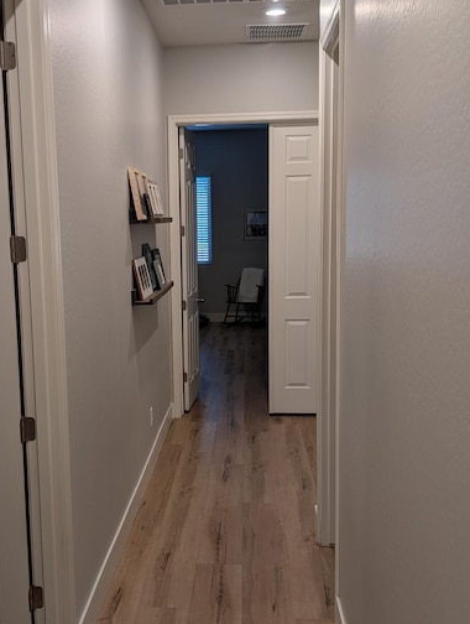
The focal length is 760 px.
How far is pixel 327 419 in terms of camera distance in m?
3.47

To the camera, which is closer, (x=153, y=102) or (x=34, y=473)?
(x=34, y=473)

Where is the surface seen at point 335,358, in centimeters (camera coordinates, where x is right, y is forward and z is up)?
(42, 324, -20)

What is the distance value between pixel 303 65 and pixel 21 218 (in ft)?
12.3

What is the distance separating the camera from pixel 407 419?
1.56 m

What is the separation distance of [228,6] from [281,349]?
247cm

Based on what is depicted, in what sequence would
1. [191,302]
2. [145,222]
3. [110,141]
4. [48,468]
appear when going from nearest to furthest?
[48,468] → [110,141] → [145,222] → [191,302]

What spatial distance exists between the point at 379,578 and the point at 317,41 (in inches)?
174

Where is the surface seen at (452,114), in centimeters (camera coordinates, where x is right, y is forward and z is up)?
(34, 122, 31)

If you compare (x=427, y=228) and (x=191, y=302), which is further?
(x=191, y=302)

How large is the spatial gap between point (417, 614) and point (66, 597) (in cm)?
139

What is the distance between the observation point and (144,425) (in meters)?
4.28

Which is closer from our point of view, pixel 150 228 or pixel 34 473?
pixel 34 473

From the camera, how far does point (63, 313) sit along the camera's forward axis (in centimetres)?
246

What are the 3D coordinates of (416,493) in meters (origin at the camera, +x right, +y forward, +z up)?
(0.35, 1.48, -0.35)

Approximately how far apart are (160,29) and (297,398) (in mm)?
2816

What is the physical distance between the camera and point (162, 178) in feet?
17.7

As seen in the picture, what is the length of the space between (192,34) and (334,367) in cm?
289

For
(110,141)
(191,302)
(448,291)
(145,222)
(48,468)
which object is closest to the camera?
(448,291)

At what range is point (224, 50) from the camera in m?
5.55

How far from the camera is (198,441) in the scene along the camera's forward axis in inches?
205

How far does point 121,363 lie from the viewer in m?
3.57

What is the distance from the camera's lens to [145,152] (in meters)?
4.58
